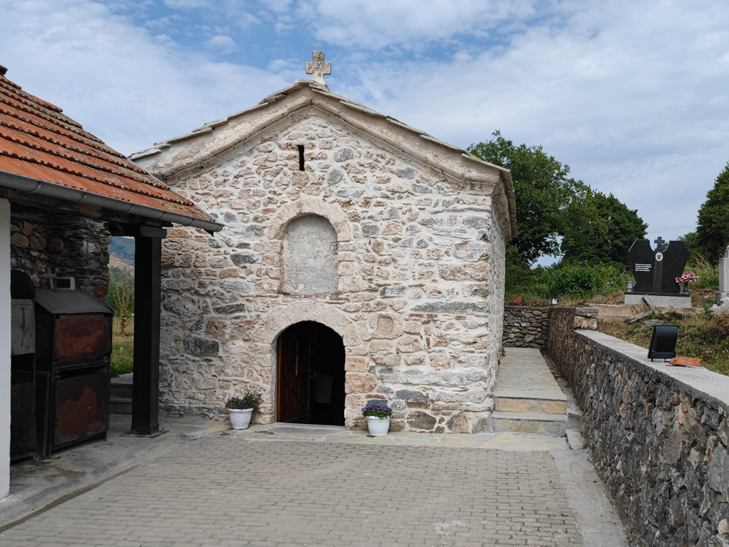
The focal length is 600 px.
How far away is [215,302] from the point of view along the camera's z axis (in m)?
8.35

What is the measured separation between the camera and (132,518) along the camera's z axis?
4.87 meters

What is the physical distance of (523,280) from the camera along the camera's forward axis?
2978 centimetres

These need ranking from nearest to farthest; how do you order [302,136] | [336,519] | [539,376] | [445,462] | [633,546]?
[633,546], [336,519], [445,462], [302,136], [539,376]

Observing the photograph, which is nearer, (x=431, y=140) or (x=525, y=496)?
(x=525, y=496)

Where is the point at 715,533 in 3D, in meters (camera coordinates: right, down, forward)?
(1.52, 1.12, 2.59)

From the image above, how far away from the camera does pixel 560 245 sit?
33943 millimetres

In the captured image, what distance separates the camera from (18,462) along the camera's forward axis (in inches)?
234

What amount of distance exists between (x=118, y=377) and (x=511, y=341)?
41.7 ft

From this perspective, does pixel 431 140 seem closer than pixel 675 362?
No

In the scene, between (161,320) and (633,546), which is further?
(161,320)

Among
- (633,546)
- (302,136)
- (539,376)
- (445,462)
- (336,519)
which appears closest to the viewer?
(633,546)

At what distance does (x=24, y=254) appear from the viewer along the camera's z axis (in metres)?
7.41

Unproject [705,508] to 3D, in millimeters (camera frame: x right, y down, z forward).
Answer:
(1577, 1088, 2774)

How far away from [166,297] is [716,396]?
7231 millimetres

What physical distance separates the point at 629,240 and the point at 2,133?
36611 millimetres

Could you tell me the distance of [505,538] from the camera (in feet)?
14.9

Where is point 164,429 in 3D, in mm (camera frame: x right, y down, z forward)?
(-2542, 1985, 7632)

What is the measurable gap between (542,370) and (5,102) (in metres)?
9.58

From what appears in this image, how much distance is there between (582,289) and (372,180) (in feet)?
49.1

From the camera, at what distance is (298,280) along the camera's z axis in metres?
8.26

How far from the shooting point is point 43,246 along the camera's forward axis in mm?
7764

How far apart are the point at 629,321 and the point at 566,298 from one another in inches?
355
